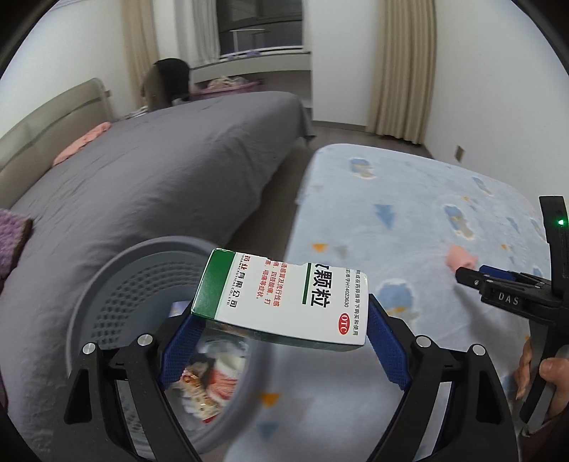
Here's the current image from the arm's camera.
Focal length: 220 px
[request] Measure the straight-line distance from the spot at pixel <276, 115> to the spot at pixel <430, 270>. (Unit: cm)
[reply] around 82.1cm
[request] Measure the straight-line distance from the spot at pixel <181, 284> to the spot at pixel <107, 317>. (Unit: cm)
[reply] around 13.7cm
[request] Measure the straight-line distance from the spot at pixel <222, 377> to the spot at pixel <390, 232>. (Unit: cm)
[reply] around 34.0cm
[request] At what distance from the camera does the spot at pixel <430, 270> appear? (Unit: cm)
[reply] around 22.4cm
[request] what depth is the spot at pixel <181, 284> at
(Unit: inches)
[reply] around 12.0in
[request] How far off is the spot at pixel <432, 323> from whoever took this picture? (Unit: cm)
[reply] around 17.8cm
